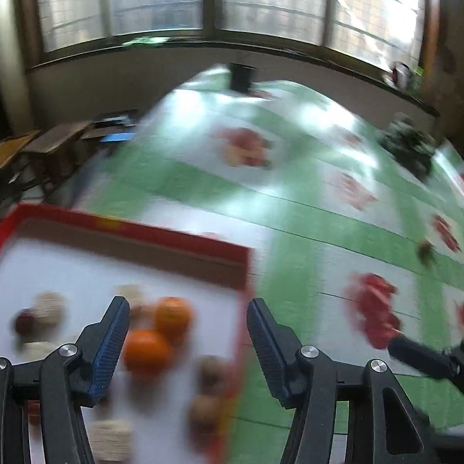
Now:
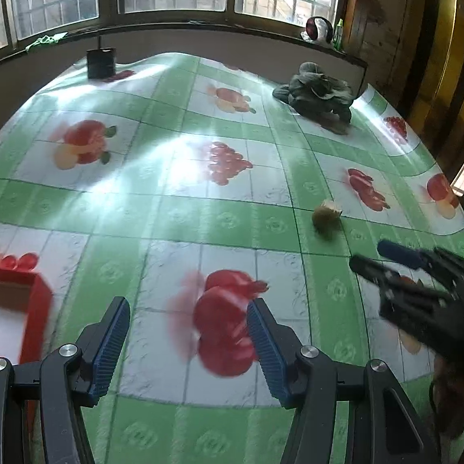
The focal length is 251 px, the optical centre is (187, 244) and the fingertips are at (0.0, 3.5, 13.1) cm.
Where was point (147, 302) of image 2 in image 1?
[327, 289]
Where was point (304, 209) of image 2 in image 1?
[411, 240]
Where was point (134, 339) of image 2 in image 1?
[322, 315]
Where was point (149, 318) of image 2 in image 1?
[331, 301]
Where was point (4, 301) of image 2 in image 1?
[199, 272]
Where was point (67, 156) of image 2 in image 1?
[234, 155]
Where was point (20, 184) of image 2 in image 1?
[186, 168]
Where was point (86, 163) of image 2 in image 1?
[252, 166]
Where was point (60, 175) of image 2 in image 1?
[229, 170]
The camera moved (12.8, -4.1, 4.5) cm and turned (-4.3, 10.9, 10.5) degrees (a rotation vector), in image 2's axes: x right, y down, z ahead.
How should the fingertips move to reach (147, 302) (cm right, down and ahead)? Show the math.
Same point in image 1: (327, 289)
Lens distortion: too large to triangulate
Depth ~ 19.2 cm
Right of the camera ~ -3.1 cm
Down from the camera ~ 4.6 cm
From the fingertips = (right, down, depth) - fingertips = (-3.1, 4.6, 19.2) - (0.0, 3.5, 13.1) = (-3.1, 1.1, 6.1) cm
Between the fingers? no
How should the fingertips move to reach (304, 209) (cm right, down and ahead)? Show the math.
Same point in image 1: (411, 240)
Lens distortion: too large to triangulate
Depth ~ 25.7 cm
Right of the camera ~ 13.0 cm
Down from the camera ~ -3.9 cm
From the fingertips = (right, down, depth) - fingertips = (13.0, -3.9, 25.7) - (0.0, 3.5, 13.1) = (13.0, -7.4, 12.6) cm
Between the fingers? no
